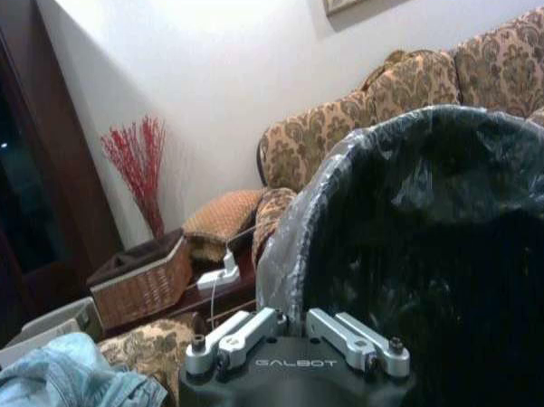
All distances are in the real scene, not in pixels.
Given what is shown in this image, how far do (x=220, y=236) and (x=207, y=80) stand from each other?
35.11 inches

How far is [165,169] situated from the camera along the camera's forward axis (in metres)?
2.093

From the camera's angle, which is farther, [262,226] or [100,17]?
[100,17]

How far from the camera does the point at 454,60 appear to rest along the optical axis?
181.6 centimetres

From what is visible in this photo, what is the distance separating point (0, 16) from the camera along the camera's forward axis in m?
1.567

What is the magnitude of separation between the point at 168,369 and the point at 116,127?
1.584 m

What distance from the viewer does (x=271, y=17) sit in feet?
6.499

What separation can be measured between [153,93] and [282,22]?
0.952 m

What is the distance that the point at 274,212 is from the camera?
1.459 meters

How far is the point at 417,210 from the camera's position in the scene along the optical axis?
281 mm

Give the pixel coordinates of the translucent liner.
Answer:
(291,259)

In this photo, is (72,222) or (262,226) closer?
(262,226)

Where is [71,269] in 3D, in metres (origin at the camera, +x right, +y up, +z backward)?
(-1.229, -0.302, -1.796)

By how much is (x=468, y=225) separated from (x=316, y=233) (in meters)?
0.155

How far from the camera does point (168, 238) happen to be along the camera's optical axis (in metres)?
1.613

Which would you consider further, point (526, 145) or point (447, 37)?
point (447, 37)

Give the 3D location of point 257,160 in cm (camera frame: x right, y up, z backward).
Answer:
(-10.2, 22.5, -206.9)

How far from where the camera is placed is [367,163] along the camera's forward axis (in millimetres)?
271
